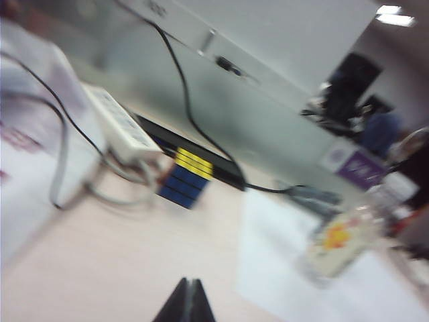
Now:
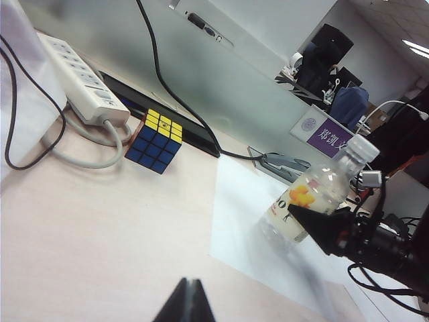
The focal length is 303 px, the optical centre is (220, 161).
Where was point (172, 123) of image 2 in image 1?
[201, 160]
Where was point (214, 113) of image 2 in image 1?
[240, 148]
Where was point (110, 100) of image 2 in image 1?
[144, 141]
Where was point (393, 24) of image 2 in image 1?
[423, 50]
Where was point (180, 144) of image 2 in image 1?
[208, 180]
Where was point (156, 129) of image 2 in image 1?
[186, 167]
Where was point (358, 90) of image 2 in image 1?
[389, 117]
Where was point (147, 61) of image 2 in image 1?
[178, 102]
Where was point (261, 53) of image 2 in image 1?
[286, 89]
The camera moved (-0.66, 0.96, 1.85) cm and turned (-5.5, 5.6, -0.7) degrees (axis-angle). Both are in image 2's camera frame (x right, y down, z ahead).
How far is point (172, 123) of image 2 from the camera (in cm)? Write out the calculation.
In image 1: (201, 160)
Lens distortion: small
Corrected for the turn = (201, 160) rotated by (5.5, -5.6, 0.7) degrees = (171, 130)
Shift in y = 130 − 123 = 7 px, too small to triangulate
Depth ≈ 45.1 cm
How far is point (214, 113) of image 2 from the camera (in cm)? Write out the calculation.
In image 1: (240, 148)
Lens distortion: small
Corrected for the turn = (240, 148) rotated by (5.5, -5.6, 0.7) degrees = (211, 119)
Shift in y = 119 − 113 = 6 px, too small to triangulate
Depth ≈ 71.5 cm
